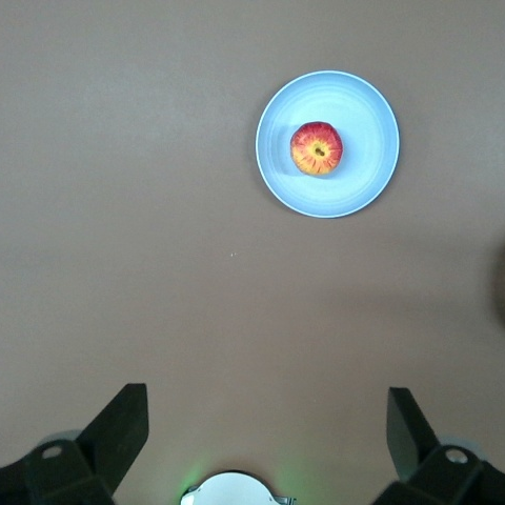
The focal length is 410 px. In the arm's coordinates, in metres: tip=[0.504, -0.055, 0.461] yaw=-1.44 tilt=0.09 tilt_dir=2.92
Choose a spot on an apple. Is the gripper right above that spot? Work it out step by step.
Apple: pixel (315, 142)
Going straight down, the gripper lands at: (296, 244)
Offset right in the picture: about 0.028 m
Offset up in the picture: about 0.144 m
Picture right, in the arm's axes = (cos(yaw), sin(yaw)) = (cos(-1.44), sin(-1.44)) = (0.130, -0.991)
Picture up, in the arm's axes = (-sin(yaw), cos(yaw)) = (0.991, 0.130)
Move = offset right * picture right + offset up * picture up = 0.028 * (0.130, -0.991) + 0.144 * (0.991, 0.130) = (0.146, -0.009) m
New position = tip + move = (0.504, -0.055) + (0.146, -0.009) = (0.650, -0.064) m
Length of the move = sqrt(0.146^2 + (-0.009)^2) = 0.146 m
Lined up (within 0.02 m)? 0.146 >= 0.02, so no
